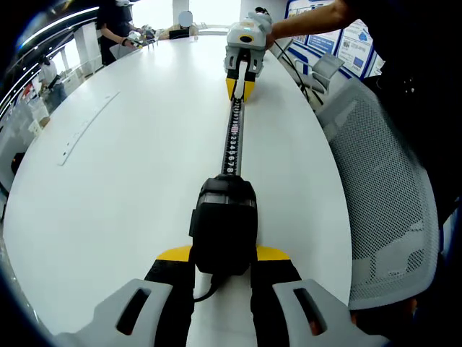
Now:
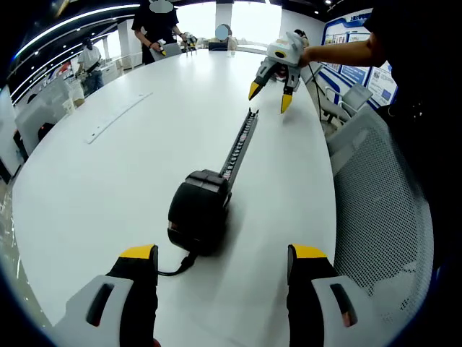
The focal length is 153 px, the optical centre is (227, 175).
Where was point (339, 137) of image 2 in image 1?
[327, 111]
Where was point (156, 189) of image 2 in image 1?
[151, 203]
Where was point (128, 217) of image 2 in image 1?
[129, 246]
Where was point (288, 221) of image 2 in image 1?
[303, 206]
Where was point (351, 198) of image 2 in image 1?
[351, 170]
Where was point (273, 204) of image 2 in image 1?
[285, 191]
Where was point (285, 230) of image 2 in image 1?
[302, 216]
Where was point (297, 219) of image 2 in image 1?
[311, 202]
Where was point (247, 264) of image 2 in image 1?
hidden
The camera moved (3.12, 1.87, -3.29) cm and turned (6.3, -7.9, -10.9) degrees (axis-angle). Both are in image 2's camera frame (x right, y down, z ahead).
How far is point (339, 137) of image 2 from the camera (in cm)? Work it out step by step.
In image 1: (327, 111)
Lens distortion: too large to triangulate
Estimated depth ≈ 29.8 cm
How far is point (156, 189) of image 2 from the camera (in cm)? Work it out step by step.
In image 1: (151, 203)
Lens distortion: too large to triangulate
Estimated depth ≈ 22.1 cm
